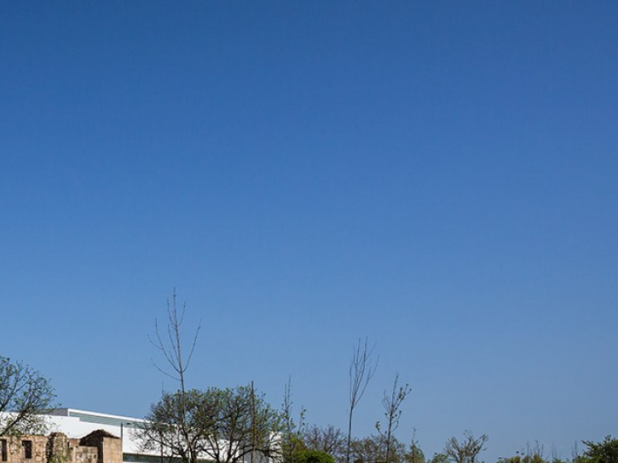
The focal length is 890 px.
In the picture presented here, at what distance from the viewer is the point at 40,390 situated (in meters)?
43.4

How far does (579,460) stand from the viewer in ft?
218

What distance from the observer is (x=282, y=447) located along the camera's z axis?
52.3m

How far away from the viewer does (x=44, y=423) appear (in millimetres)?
52801

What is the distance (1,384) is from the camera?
140ft

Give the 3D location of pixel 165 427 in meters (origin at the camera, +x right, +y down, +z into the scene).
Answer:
(-9.04, 12.21, 55.48)

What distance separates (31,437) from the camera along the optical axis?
47157mm

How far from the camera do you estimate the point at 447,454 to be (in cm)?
7528

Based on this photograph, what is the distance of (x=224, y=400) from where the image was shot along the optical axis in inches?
2165

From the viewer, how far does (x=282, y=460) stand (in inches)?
2301
